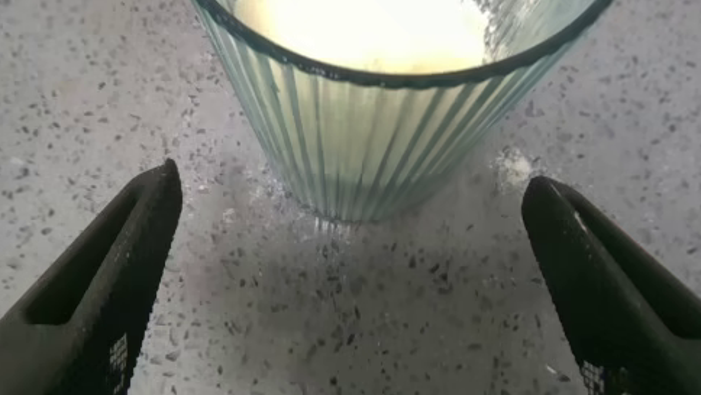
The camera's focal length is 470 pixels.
Q1. Camera-to-little spilled powder at 511,167 range?
A1. 18.7cm

Q2. So how far away from us is the point at 13,217 in this picture?
A2. 16.9cm

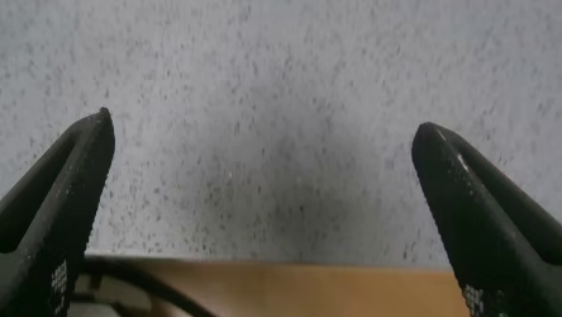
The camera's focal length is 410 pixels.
Q3. Camera-to-point at 282,65 range?
A3. 31.6cm

Q4. So how far away from us is the point at 247,261 in this picture?
A4. 27.3cm

